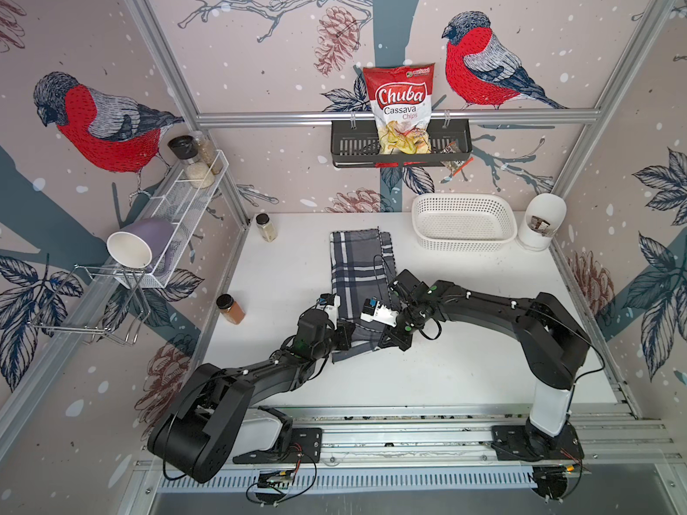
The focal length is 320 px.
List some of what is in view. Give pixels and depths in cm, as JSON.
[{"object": "small jar pale contents", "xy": [268, 232], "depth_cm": 113.0}, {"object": "white round container", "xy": [543, 215], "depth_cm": 106.8}, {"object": "white plastic basket", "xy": [440, 222], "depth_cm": 121.0}]
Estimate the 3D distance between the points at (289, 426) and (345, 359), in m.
0.23
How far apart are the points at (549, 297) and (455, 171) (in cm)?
49.2
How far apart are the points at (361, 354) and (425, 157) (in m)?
0.58
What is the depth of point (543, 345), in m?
0.48
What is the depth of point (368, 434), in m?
0.77
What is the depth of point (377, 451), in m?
0.74
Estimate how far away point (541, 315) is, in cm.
50.1
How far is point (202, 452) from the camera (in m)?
0.41
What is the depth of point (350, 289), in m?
1.02
